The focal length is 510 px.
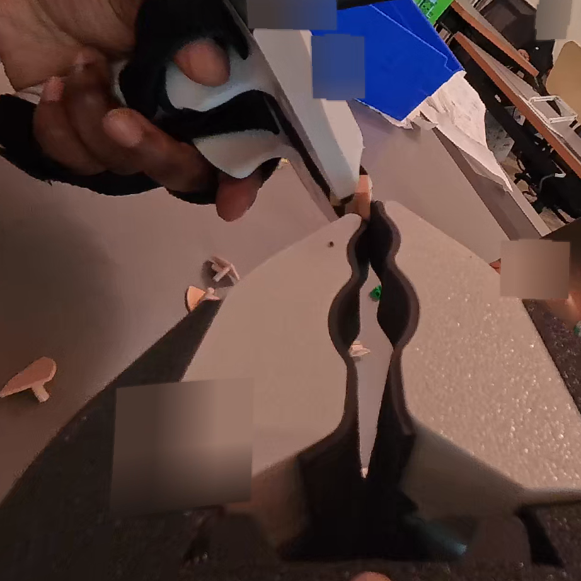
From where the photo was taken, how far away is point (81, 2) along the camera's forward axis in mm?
186

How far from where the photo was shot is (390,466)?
24.0cm

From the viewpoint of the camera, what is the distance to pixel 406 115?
624mm

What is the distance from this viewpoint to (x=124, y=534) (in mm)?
65

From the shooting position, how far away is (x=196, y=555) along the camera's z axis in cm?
6.3

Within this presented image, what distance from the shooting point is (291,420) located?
0.075 meters

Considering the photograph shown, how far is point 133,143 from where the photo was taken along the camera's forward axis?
18.1 cm
